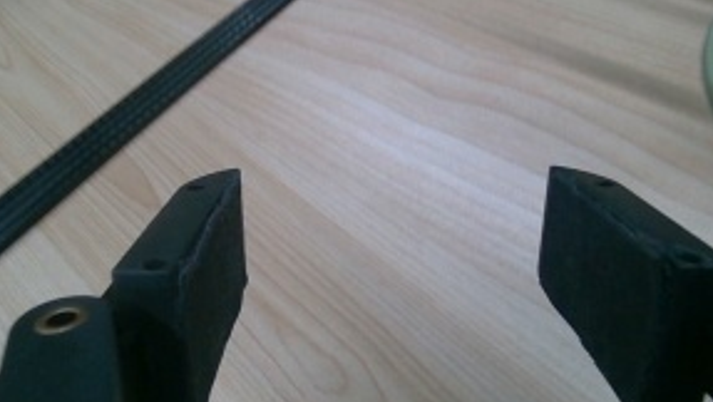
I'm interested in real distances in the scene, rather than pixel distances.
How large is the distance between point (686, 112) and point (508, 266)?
91mm

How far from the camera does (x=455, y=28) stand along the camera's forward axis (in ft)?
0.78

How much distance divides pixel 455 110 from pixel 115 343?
175 millimetres

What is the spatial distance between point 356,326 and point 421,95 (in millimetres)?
99

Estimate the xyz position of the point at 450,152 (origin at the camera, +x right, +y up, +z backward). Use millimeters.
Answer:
(36, 19, -205)

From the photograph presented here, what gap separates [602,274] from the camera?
8.2 centimetres

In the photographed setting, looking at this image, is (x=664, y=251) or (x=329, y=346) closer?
(x=664, y=251)

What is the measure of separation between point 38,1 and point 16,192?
0.478ft

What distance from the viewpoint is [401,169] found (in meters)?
0.20

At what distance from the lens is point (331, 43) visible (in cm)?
24.6

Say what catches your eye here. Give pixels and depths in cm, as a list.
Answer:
- strip (88, 155): 23.3 cm

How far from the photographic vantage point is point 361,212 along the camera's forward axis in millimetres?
198

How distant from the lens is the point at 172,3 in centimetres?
28.4

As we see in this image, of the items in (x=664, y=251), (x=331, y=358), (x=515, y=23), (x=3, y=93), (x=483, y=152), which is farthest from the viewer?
(x=3, y=93)

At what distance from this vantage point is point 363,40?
24.3 cm

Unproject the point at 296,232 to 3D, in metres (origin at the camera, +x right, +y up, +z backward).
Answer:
(-0.022, -0.011, -0.198)

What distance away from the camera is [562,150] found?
197 millimetres

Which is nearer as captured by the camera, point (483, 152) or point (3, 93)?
point (483, 152)
